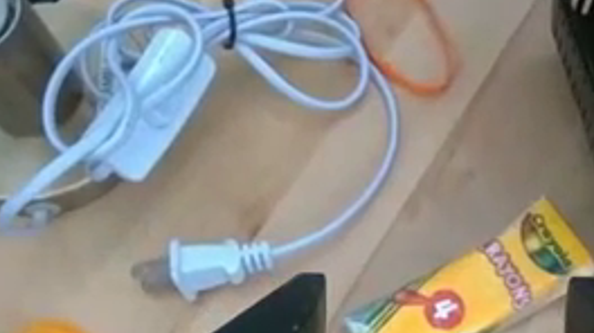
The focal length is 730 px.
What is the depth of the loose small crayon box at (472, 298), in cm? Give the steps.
True size ≈ 3.0 cm
Edge pixels: (450, 262), (492, 331)
Size in pixels = √((492 - 450)² + (331 - 262)²) = 81 px
Depth = focal length × true size / size in pixels = 730 × 3.0 / 81 = 27.0 cm
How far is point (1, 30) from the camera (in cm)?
25.4
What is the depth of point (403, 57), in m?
0.343
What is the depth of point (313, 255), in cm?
30.5
